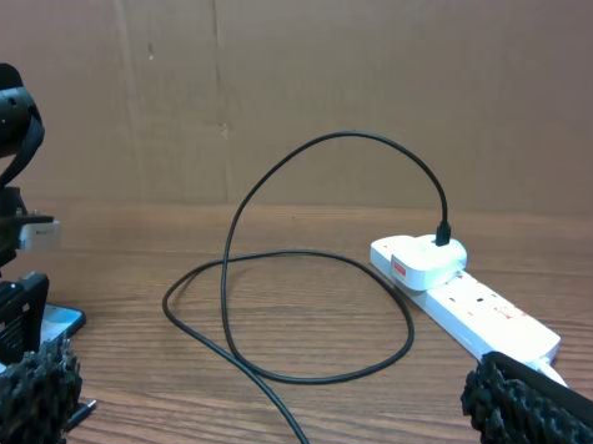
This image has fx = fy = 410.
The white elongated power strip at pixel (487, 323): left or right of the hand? right
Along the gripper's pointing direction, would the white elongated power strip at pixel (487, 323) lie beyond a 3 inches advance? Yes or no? yes
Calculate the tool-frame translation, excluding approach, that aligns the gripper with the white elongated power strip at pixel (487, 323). 6.6 inches to the right and 5.6 inches down
